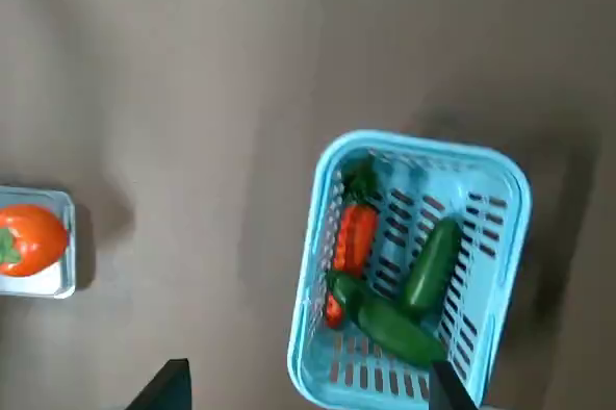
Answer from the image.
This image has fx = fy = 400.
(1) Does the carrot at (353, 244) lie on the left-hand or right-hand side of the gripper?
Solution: right
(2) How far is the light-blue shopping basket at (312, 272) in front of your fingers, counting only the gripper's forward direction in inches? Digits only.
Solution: 9.6
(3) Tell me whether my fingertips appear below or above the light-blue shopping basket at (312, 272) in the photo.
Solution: below
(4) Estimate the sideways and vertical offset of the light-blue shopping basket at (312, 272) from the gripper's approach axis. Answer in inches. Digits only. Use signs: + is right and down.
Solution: -0.5, 0.9
